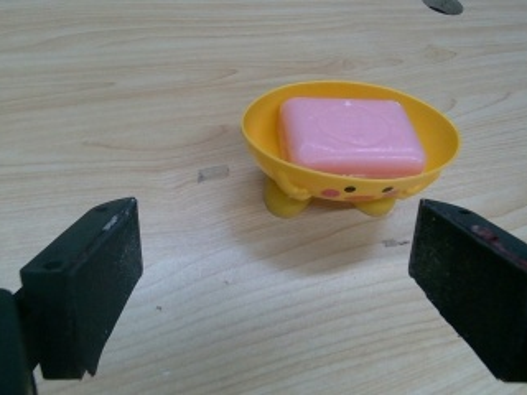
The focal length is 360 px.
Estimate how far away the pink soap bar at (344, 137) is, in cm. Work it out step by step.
Physical size ≈ 7.6 cm
Edge pixels: (283, 135), (418, 140)
Apparent size = sqrt((418 - 283)^2 + (140 - 135)^2) = 135 px
Distance = focal length * physical size / apparent size = 360 * 7.6 / 135 = 20.3 cm
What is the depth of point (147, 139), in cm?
24.8
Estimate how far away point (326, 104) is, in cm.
20.7
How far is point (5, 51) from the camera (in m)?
0.278
